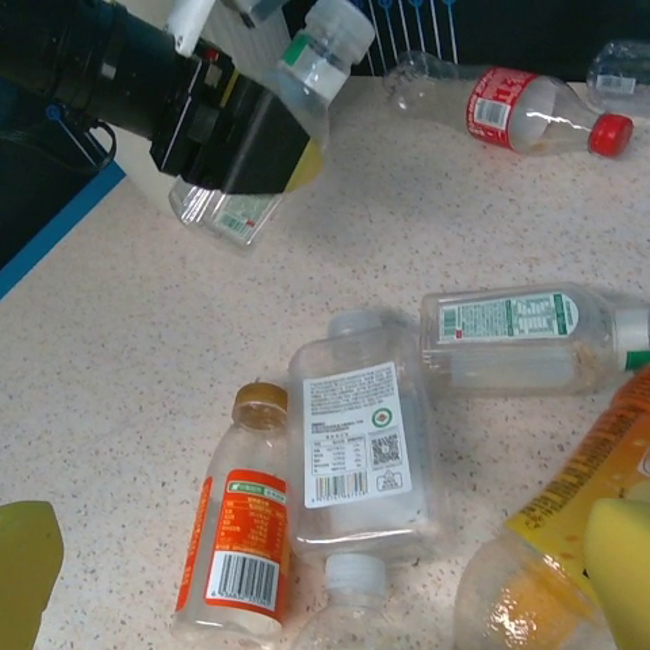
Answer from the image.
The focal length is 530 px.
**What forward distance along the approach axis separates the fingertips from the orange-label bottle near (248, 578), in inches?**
~4.7 in

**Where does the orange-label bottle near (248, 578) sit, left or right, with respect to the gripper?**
Left

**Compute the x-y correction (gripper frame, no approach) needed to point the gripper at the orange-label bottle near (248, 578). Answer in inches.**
Left 1.4 in, then down 6.4 in

